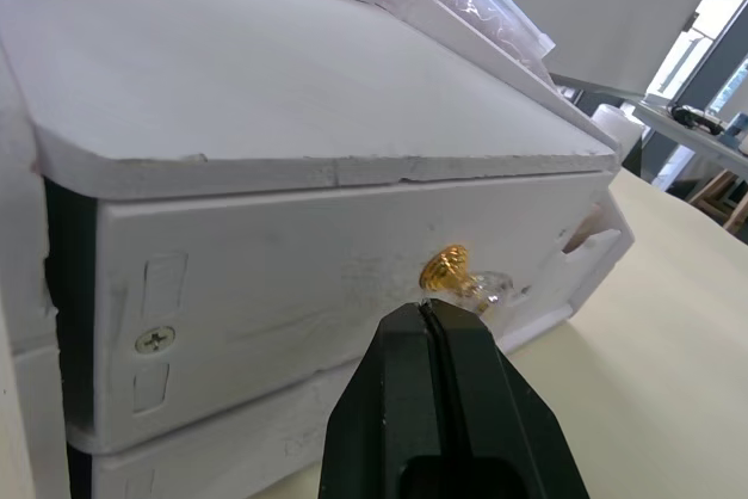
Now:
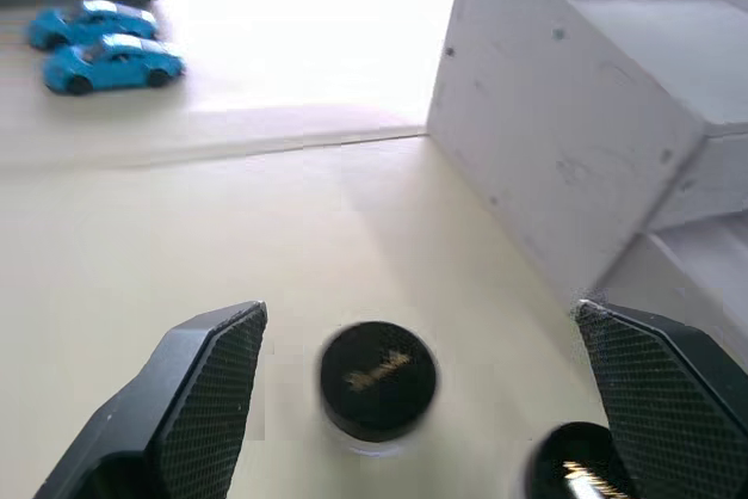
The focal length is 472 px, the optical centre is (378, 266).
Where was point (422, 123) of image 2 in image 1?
out of view
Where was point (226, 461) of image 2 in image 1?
on the gripper
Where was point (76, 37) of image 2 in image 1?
out of view
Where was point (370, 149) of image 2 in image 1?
out of view
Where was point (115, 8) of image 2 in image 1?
out of view
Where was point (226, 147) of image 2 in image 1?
out of view
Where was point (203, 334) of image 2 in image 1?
on the gripper
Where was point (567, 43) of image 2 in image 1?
out of view
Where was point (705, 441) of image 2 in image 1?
on the gripper
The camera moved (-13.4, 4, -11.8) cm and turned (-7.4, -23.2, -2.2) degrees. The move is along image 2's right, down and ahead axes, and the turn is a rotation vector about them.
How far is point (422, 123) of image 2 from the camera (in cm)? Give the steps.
Same point in image 1: out of view, so can't triangulate
Depth by eye ≈ 37.2 cm
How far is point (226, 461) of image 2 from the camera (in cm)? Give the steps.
Same point in image 1: it moves with the camera, so can't triangulate
Depth by eye ≈ 7.5 cm
